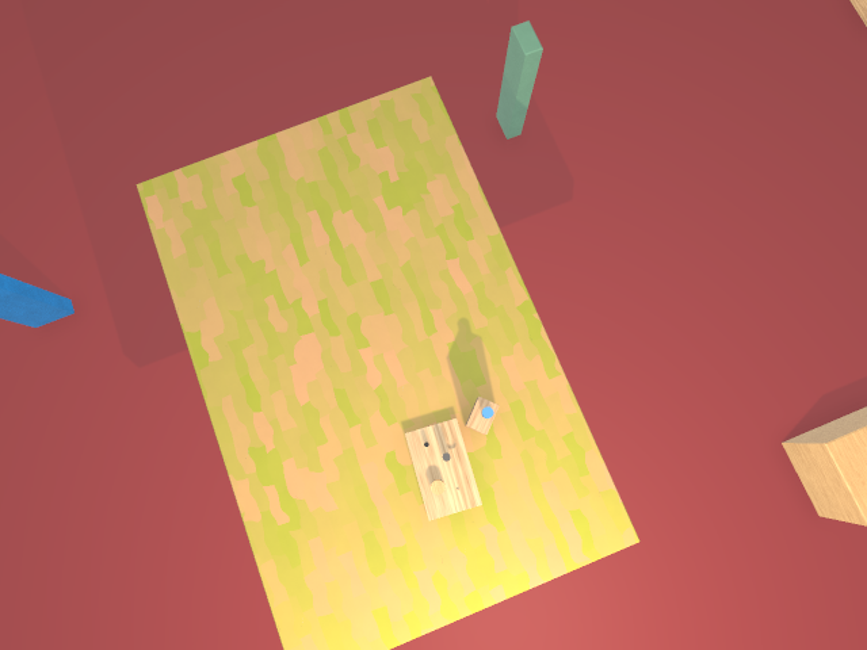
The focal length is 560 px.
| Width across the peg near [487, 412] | 2.1cm |
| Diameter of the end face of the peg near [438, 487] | 2.8cm |
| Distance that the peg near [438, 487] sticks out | 1.7cm |
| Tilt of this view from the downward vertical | 11 deg |
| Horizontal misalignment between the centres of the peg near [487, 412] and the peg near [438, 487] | 17.0cm |
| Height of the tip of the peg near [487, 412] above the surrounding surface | 1.9cm |
